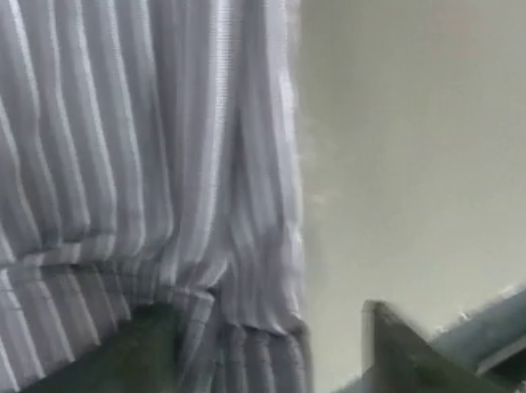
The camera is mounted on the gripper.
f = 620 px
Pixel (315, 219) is 0.000 m above the table.
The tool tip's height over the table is 0.022 m.
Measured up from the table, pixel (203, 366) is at 0.022 m.
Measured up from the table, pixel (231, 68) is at 0.023 m.
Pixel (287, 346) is 0.029 m above the table.
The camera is 0.147 m above the table.
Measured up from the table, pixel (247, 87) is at 0.022 m.
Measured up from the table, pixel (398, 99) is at 0.000 m.
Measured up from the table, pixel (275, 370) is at 0.030 m.
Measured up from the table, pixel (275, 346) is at 0.028 m.
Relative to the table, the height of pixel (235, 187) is 0.020 m.
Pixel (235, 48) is 0.023 m above the table.
